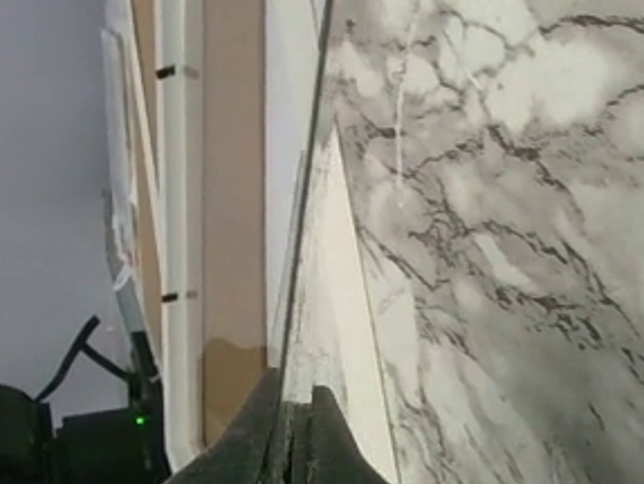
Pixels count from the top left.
The spot at (113, 77) vs the spot at (151, 245), which is nearer the lens? Reply in plain English. Answer: Out of the spot at (113, 77) and the spot at (151, 245), closest to the camera is the spot at (151, 245).
Hey, which is nearer the camera, the spot at (97, 216) or the spot at (232, 438)? Reply in plain English. Answer: Weighing the spot at (97, 216) against the spot at (232, 438) for camera distance, the nearer is the spot at (232, 438).
What's the depth to the spot at (99, 77)? Reply in plain English. Answer: The estimated depth of the spot at (99, 77) from the camera is 0.758 m.
Which one's further back, the spot at (185, 1) or the spot at (75, 310)? Reply in plain English. Answer: Measured from the camera, the farther of the spot at (185, 1) and the spot at (75, 310) is the spot at (75, 310).
